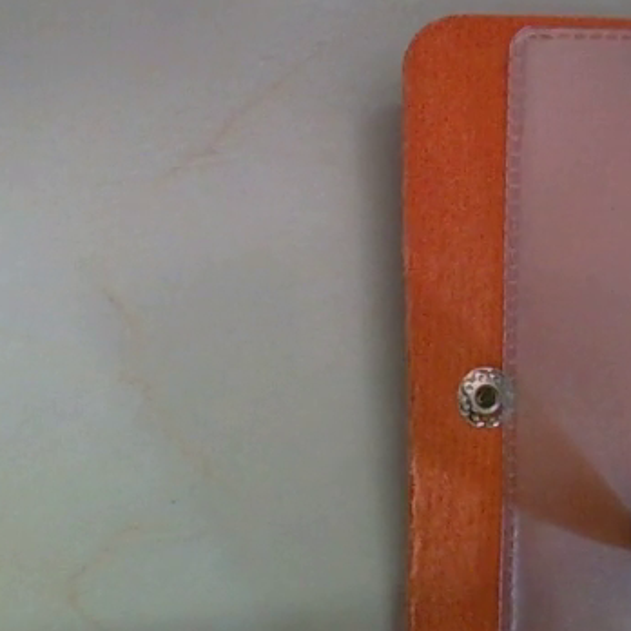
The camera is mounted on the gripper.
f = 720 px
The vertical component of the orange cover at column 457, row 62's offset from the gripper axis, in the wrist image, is 5 cm up.
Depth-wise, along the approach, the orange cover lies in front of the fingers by 3 cm.
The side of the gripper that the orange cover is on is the right.
